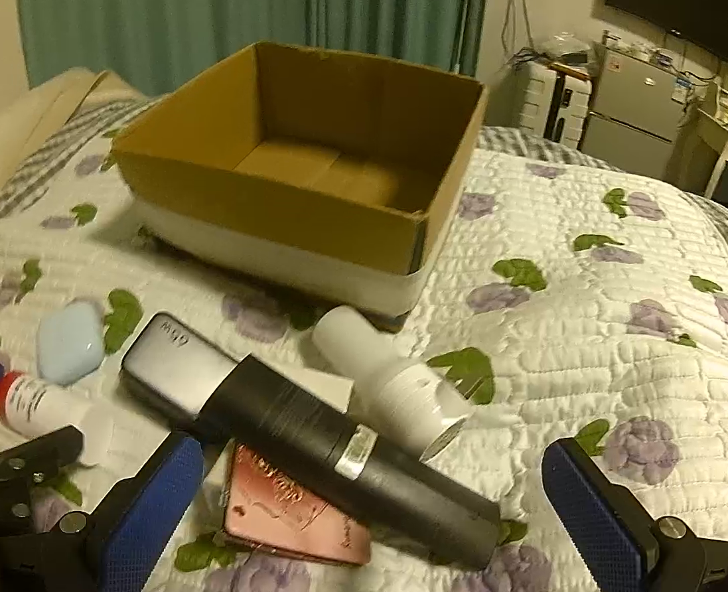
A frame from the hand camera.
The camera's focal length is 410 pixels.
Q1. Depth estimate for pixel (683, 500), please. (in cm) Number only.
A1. 12.8

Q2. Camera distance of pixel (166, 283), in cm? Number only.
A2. 25.7

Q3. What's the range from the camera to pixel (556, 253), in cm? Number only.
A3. 31.0

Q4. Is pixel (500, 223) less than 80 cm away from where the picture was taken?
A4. Yep

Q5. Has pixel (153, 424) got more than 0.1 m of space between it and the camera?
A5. Yep

